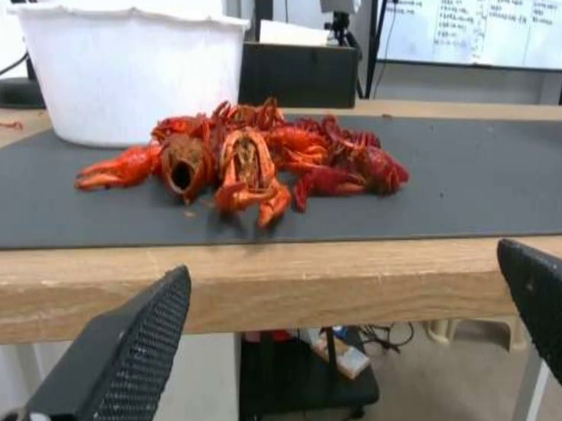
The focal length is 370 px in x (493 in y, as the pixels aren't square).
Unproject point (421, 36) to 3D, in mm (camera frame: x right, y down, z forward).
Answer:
(989, -918, 2548)

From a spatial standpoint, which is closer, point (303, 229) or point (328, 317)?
point (328, 317)

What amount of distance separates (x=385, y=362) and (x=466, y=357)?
0.325 metres

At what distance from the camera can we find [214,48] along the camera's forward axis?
1.167 ft

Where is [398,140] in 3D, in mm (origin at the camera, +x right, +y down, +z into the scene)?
(137, -61, 421)

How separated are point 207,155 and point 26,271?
10.9cm

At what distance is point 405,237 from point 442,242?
0.020 meters

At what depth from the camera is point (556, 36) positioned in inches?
103.43

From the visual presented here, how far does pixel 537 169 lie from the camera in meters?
0.324

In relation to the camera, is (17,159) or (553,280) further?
(17,159)

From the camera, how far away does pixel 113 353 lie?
3.27 inches

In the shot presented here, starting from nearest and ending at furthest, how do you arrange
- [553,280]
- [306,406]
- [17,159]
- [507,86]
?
[553,280]
[17,159]
[306,406]
[507,86]

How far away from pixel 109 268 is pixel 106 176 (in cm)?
9.9

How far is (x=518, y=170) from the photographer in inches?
12.51

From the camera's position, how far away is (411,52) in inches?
101.31

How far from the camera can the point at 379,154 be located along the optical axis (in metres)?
0.255

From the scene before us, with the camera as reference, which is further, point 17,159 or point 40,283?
point 17,159

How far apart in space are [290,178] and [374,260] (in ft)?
0.343

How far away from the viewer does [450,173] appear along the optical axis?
304mm

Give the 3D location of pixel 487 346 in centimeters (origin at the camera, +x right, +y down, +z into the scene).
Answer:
(83.5, 41.1, 140.4)

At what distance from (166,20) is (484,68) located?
2.907 metres

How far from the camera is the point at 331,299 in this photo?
173 millimetres

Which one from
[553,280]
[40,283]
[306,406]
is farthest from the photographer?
[306,406]
